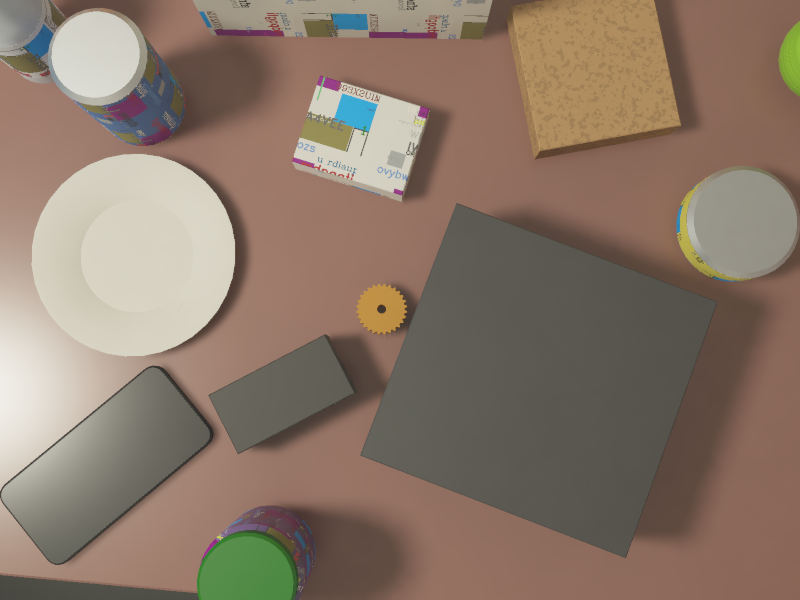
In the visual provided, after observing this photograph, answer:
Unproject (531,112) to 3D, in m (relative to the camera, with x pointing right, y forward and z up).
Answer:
(0.100, 0.718, 0.142)

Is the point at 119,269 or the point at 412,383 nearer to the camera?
the point at 412,383

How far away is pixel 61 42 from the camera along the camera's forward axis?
62.5 centimetres

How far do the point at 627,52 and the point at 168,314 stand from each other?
40.2 centimetres

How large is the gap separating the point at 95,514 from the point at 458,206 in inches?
14.05

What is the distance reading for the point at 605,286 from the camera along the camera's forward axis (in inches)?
25.67

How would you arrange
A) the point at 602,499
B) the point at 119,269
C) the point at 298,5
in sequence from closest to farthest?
the point at 602,499 → the point at 298,5 → the point at 119,269

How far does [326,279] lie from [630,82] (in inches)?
10.86

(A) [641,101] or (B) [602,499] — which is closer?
(B) [602,499]

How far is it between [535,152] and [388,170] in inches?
4.56

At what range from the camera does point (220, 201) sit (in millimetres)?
726

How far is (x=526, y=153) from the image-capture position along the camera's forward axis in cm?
74.4

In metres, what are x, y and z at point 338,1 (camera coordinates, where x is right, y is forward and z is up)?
(-0.044, 0.677, 0.213)

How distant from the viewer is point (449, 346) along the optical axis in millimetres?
649

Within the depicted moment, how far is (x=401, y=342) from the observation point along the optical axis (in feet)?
2.403

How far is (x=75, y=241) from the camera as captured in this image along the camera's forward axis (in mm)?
732

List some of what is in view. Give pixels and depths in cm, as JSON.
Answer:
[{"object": "box", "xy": [540, 380], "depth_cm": 64.7}, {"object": "jar", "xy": [258, 558], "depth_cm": 60.8}]

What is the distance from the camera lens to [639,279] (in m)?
0.652
